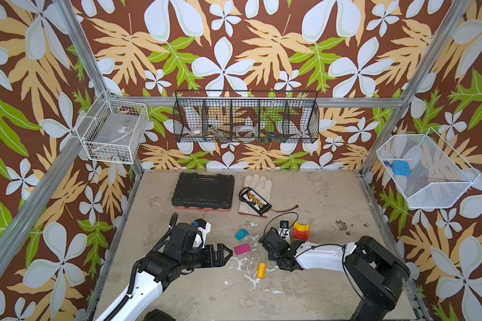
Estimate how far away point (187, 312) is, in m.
0.807
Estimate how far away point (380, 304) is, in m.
0.484
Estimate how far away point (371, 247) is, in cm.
50.7
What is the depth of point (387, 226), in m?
1.083
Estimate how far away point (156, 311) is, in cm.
68.7
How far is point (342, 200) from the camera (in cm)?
111.4
